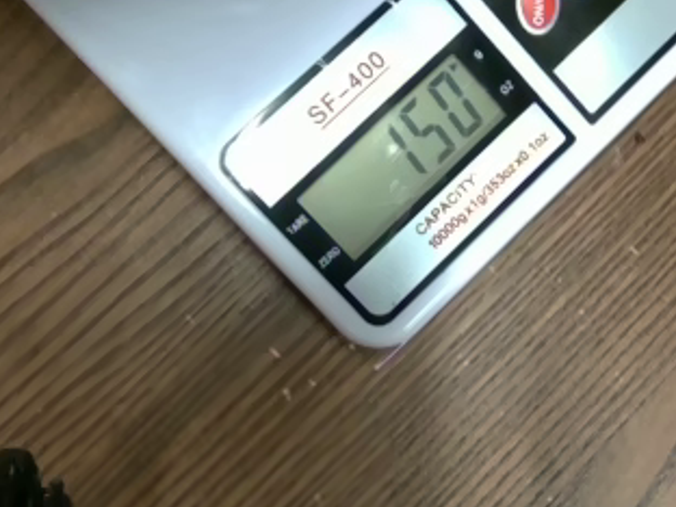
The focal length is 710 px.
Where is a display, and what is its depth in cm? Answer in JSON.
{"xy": [445, 118], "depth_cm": 16.8}
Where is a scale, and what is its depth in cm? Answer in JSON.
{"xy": [386, 42], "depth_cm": 16.6}
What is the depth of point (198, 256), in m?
0.178
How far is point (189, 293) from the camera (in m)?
0.178
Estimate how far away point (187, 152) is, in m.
0.160
